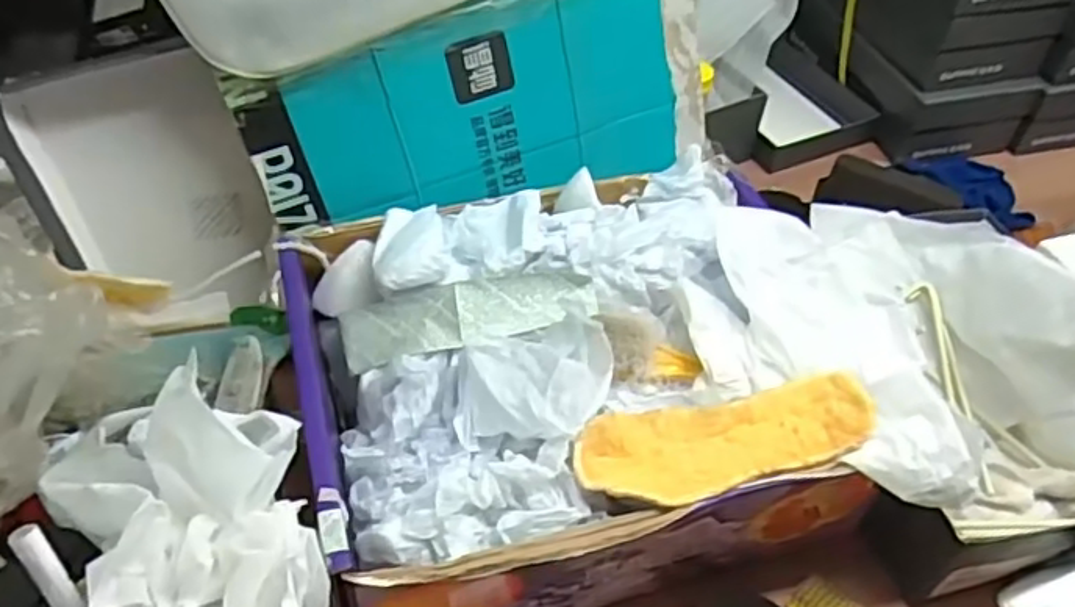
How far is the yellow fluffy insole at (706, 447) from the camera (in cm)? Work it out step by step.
Edge pixels: (573, 470), (876, 415)
Actual span ≈ 20.3 cm
Apparent span = √((876 − 573)² + (470 − 415)²) = 308 px
Focal length ≈ 880 px
Distance = focal length × actual span / apparent span = 880 × 20.3 / 308 = 58.0 cm
